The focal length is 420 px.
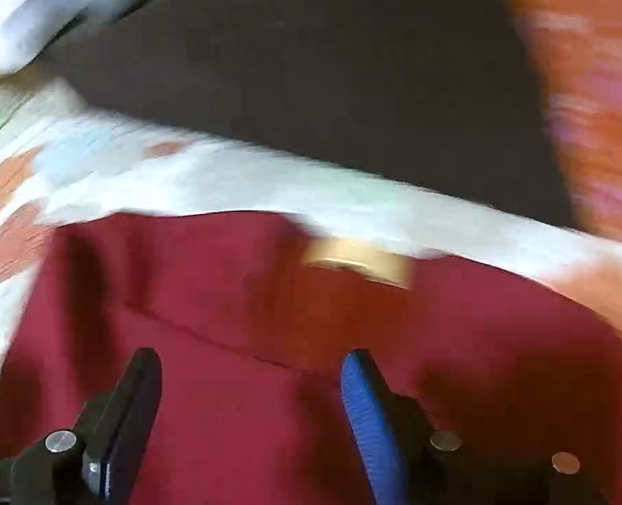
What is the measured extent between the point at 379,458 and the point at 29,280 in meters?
0.307

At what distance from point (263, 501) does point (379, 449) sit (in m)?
0.112

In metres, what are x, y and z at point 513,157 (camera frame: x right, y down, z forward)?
(0.139, -0.063, 0.260)

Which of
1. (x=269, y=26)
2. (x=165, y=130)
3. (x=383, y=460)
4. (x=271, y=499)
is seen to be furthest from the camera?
(x=165, y=130)

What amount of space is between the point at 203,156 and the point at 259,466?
267 mm

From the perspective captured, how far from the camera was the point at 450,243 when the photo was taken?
0.262 metres

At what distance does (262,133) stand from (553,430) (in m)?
0.310

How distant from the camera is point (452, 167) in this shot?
0.289m

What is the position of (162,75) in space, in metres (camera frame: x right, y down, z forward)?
(-0.143, -0.178, 0.378)

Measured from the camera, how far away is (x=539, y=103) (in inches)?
8.89

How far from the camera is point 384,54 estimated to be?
25.9cm

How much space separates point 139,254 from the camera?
0.258 metres

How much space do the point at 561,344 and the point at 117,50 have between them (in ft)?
1.572

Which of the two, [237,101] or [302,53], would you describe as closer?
[302,53]

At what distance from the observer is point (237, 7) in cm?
29.0

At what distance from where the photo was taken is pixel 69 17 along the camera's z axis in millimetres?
476

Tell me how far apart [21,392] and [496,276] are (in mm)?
283

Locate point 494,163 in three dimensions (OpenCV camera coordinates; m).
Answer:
(0.129, -0.060, 0.270)

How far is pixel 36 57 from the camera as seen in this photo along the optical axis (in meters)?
0.467

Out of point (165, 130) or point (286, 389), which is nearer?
point (286, 389)

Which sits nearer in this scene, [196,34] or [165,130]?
[196,34]

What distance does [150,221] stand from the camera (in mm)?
273

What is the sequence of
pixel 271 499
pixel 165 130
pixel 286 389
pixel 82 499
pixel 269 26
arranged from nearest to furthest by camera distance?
1. pixel 82 499
2. pixel 271 499
3. pixel 286 389
4. pixel 269 26
5. pixel 165 130
